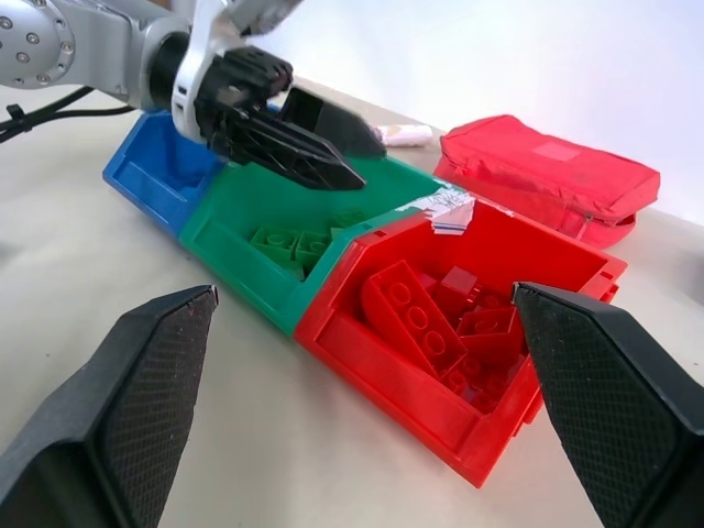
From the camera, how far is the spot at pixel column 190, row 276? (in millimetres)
Approximately 322 mm.
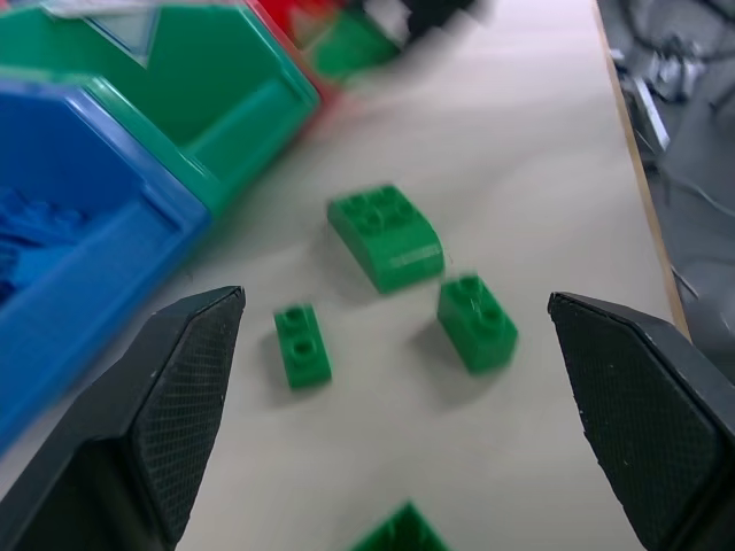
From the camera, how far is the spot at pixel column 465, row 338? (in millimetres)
Approximately 164 mm.
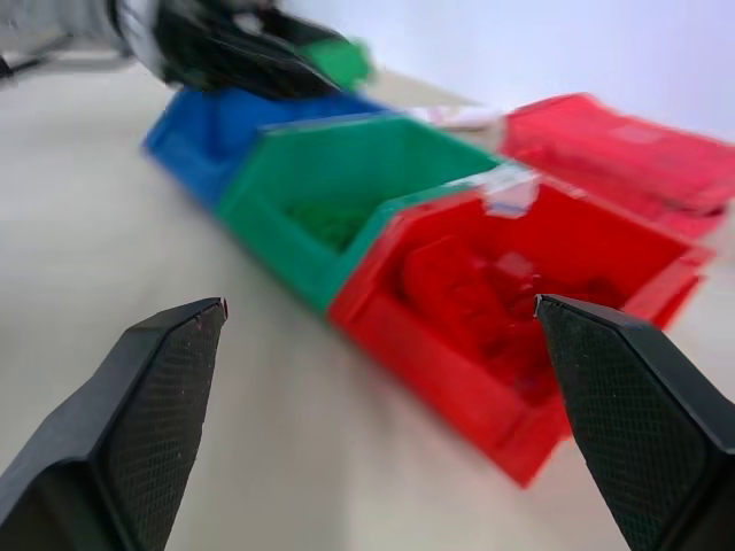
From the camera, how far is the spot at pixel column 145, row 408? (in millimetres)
Approximately 64 mm.
